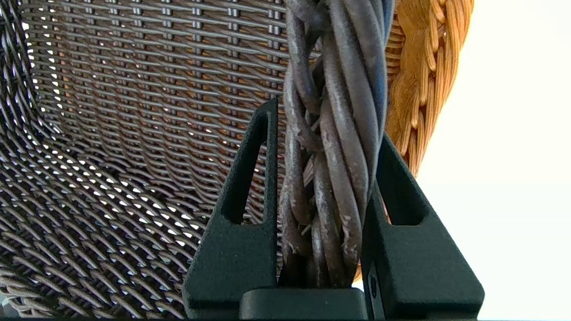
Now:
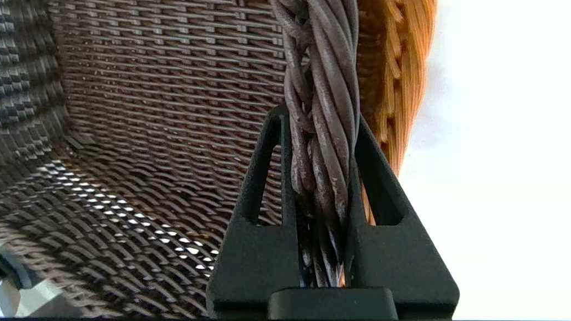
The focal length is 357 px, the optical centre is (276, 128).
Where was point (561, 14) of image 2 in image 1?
out of view
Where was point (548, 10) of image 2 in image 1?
out of view
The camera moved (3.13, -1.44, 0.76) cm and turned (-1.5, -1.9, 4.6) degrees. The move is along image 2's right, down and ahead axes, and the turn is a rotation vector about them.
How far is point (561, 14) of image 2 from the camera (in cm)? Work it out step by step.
Same point in image 1: out of view, so can't triangulate
Depth by eye ≈ 18.0 cm
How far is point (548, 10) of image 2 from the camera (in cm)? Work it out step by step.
Same point in image 1: out of view, so can't triangulate
Depth by eye ≈ 18.2 cm
